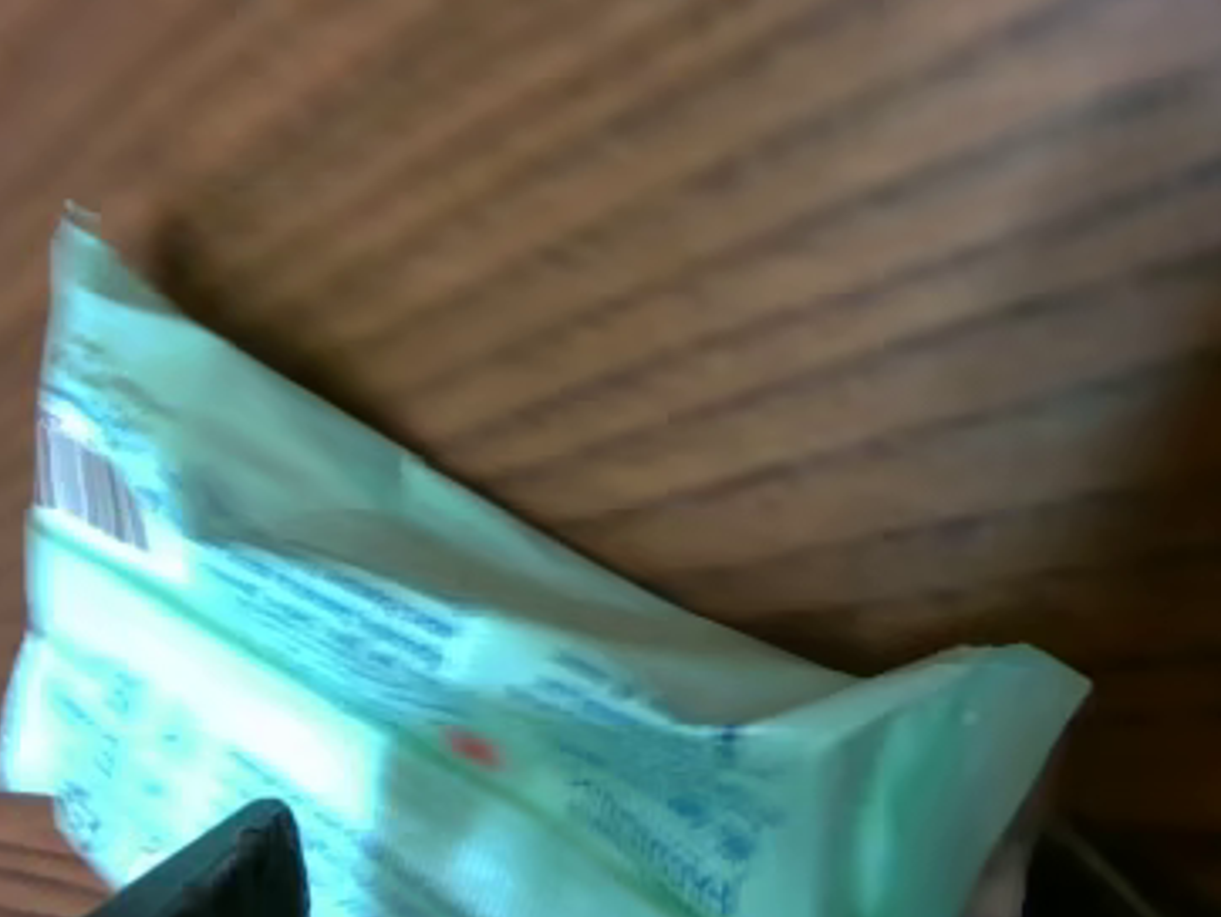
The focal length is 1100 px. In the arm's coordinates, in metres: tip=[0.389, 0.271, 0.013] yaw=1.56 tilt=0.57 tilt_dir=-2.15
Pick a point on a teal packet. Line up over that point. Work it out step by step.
Teal packet: at (649, 824)
Where the gripper would land: (671, 851)
Gap right in the image ≈ -0.002 m
Gap up in the image ≈ 0.002 m
Image right, in the arm's axes = (cos(yaw), sin(yaw)) = (cos(1.56), sin(1.56)) = (0.011, 1.000)
Image up, in the arm's axes = (-sin(yaw), cos(yaw)) = (-1.000, 0.011)
Move = gap right * image right + gap up * image up = -0.002 * (0.011, 1.000) + 0.002 * (-1.000, 0.011) = (-0.002, -0.002) m
Goal = tip + move = (0.389, 0.271) + (-0.002, -0.002) = (0.387, 0.269) m
Length of the move = sqrt((-0.002)^2 + (-0.002)^2) = 0.003 m
Lined up before the move (within 0.02 m)? 0.003 < 0.02, so yes
